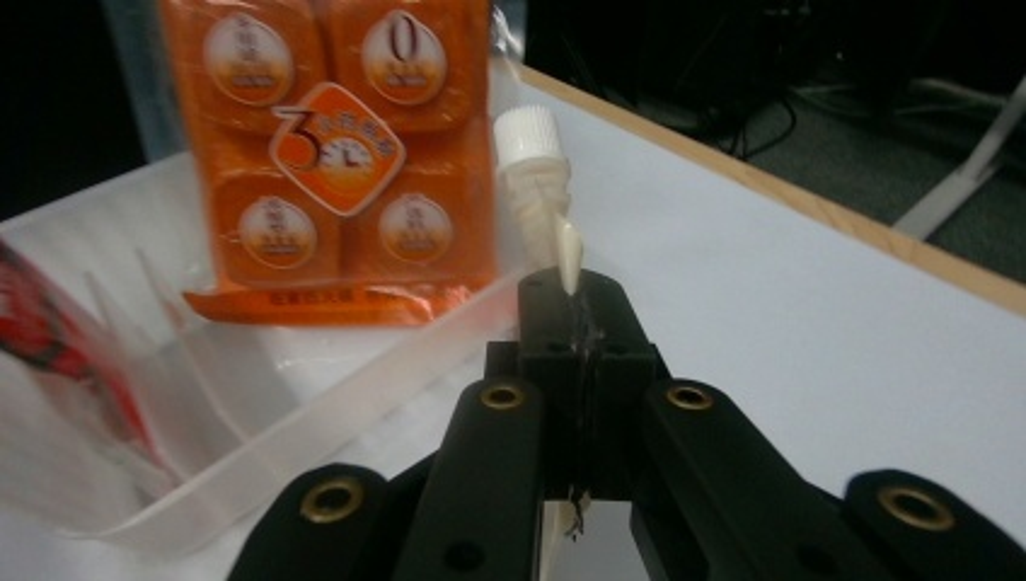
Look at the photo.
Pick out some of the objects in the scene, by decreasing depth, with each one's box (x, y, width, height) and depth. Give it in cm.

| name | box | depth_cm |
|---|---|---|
| clear plastic container | [0, 155, 523, 402] | 26.2 |
| orange snack package | [160, 0, 336, 324] | 24.7 |

